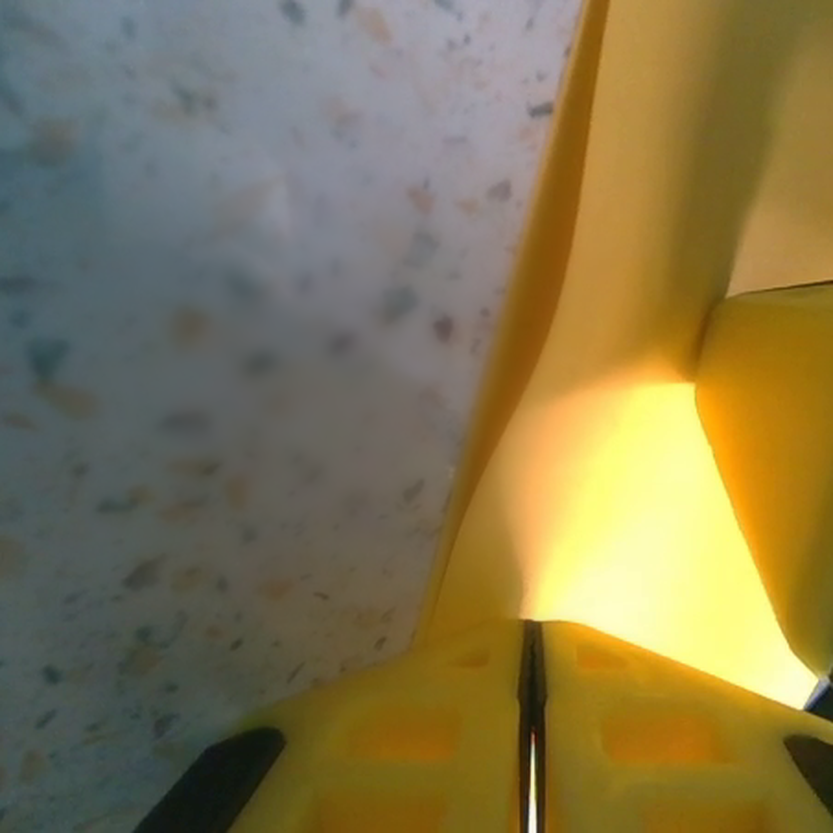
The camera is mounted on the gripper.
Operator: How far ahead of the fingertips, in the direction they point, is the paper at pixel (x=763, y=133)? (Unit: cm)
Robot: approximately 1.6 cm
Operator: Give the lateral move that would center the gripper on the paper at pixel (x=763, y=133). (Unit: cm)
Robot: 2.5 cm to the right
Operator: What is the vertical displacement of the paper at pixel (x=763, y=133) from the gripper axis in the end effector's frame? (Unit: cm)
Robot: 6.2 cm up
